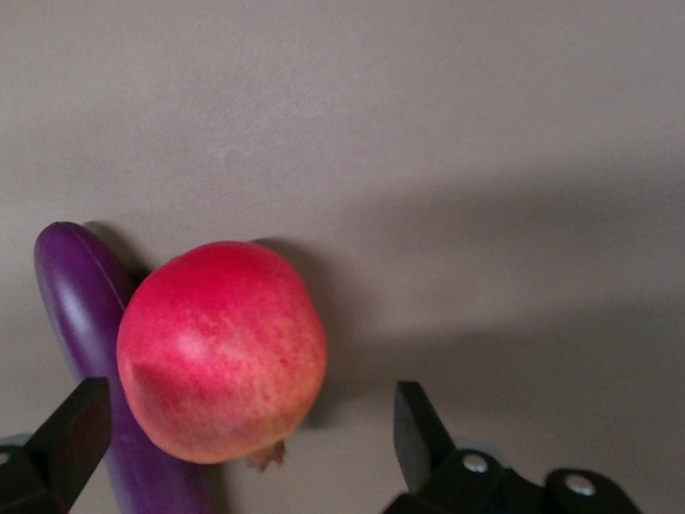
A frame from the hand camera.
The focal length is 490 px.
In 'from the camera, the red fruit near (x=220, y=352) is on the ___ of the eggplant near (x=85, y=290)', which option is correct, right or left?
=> right
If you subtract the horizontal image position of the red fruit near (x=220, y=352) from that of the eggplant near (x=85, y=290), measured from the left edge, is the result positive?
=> no
